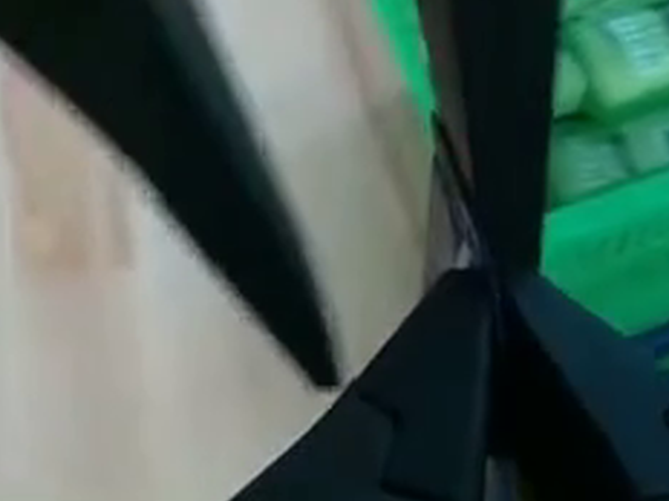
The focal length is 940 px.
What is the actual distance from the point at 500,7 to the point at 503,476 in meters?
0.05

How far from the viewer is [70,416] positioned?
1.091 ft

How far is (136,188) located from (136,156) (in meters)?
0.27

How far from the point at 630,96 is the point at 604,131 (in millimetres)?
16

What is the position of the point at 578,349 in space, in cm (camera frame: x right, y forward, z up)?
(2.1, 8.2, -0.9)

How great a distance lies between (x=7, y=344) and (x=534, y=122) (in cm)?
28.0

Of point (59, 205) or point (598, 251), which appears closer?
point (598, 251)

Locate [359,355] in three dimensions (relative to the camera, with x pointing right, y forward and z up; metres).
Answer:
(0.009, 0.332, -0.036)

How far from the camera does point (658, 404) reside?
0.234 feet

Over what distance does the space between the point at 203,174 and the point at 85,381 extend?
0.25m

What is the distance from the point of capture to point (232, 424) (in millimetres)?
326

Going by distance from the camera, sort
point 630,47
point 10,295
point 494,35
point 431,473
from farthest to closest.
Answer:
point 10,295, point 630,47, point 494,35, point 431,473

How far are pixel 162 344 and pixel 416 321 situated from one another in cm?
25.9

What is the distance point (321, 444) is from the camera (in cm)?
6.8

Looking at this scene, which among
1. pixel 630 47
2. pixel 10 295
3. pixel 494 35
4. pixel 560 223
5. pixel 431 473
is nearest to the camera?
pixel 431 473

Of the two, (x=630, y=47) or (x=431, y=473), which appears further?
(x=630, y=47)

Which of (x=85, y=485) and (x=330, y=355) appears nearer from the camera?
(x=330, y=355)

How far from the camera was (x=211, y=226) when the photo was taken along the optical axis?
0.358ft

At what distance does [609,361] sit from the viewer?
8.0 centimetres

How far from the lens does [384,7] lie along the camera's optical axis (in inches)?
12.83

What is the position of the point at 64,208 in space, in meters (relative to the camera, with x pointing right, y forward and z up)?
(-0.101, 0.366, 0.017)

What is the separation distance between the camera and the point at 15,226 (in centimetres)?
36.4

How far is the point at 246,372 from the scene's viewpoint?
0.33 meters
